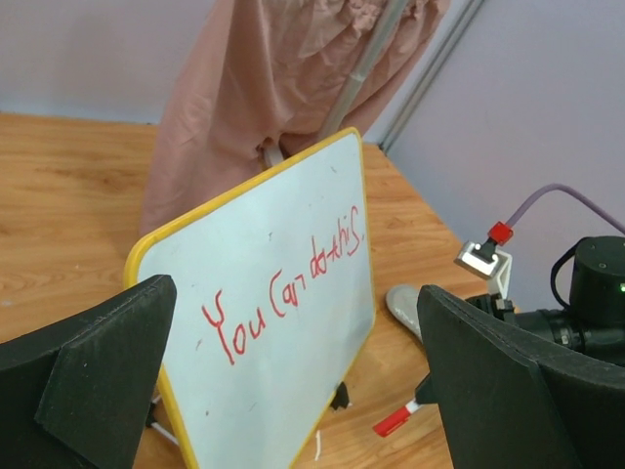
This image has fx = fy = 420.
Need depth of pixel (x=465, y=282) from the camera. Use inches. Tell me briefly. Answer: About 32.3 inches from the camera.
Could you estimate how far pixel (x=168, y=266) is from the camera, in inches? Tell me briefly. Answer: Maybe 9.7 inches.
Need to know if pixel (x=510, y=21) is further from the camera than pixel (x=571, y=298). Answer: Yes
Is the camera more than 20 inches away from pixel (x=88, y=27)? Answer: Yes
Tell me the distance between the camera and pixel (x=260, y=84). Use inches. Tell me briefly. Answer: Roughly 20.0 inches from the viewpoint.
